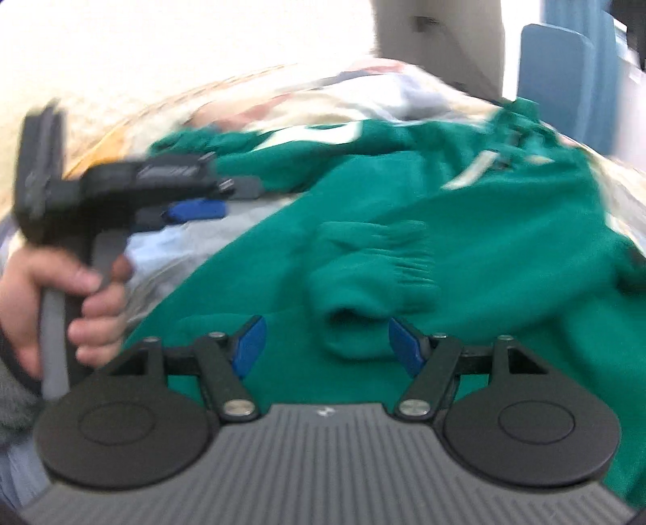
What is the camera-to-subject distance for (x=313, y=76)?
92.6 centimetres

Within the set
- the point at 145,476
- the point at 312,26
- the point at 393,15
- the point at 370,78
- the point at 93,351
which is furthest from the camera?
the point at 393,15

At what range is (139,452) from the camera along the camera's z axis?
0.039 meters

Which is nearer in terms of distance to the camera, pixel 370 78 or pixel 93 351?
pixel 93 351

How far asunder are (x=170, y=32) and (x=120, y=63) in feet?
0.555

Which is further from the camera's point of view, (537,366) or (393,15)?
(393,15)

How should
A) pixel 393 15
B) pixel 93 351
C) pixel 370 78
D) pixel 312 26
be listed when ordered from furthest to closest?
1. pixel 393 15
2. pixel 312 26
3. pixel 370 78
4. pixel 93 351

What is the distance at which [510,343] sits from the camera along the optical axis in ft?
0.268

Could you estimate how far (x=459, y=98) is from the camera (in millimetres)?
727

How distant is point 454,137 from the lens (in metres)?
0.457

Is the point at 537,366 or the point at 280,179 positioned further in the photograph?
the point at 280,179

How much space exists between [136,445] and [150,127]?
2.978 ft

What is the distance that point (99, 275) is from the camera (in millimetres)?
151

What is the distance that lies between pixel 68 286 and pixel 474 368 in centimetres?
21.8

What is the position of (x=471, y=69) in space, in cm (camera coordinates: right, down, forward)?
(73.8, -95.0, 118.4)

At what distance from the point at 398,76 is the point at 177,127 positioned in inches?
24.99

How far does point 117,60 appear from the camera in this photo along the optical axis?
547 millimetres

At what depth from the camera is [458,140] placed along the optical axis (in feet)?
1.482

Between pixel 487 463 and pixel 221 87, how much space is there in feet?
3.208

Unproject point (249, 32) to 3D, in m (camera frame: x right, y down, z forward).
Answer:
(-0.239, -0.696, 0.724)

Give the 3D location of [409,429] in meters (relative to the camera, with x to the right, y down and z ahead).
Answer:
(0.016, 0.034, 0.051)

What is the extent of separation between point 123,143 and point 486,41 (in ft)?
5.159

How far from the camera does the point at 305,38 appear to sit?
0.835m
